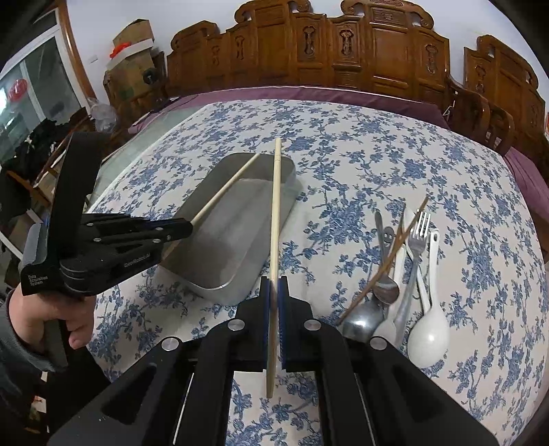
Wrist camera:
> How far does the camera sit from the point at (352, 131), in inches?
16.3 inches
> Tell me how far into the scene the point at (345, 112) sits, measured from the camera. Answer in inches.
19.2 inches
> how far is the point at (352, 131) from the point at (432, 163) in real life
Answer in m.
0.193 metres
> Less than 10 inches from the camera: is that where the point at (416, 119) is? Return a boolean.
False
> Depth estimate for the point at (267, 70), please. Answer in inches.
42.0 inches
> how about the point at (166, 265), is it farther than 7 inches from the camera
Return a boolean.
True
